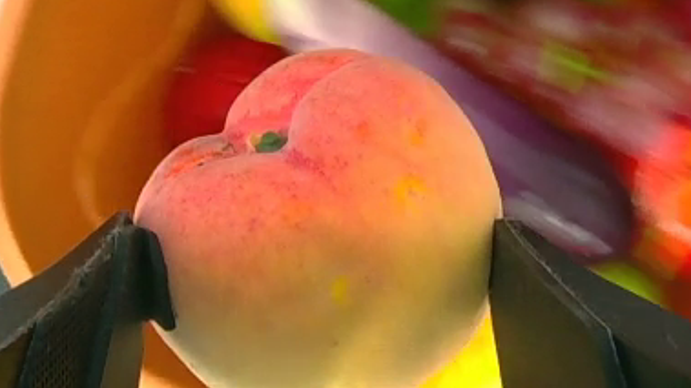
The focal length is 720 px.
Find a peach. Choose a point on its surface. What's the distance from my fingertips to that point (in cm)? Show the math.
Where the fingertips would meet: pixel (324, 235), depth ≈ 14.9 cm
Peach: pixel (325, 226), depth ≈ 12.3 cm
Ahead = object depth - fingertip depth = 12.3 - 14.9 = -2.6 cm
Right of the fingertips ≈ 0.1 cm
Down from the fingertips ≈ -0.5 cm
Straight-line distance = √(ahead² + right² + down²) = √((-2.6)² + 0.1² + (-0.5)²) = 2.6 cm
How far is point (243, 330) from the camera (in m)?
0.122
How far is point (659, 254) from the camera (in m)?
0.246
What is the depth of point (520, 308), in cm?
11.8
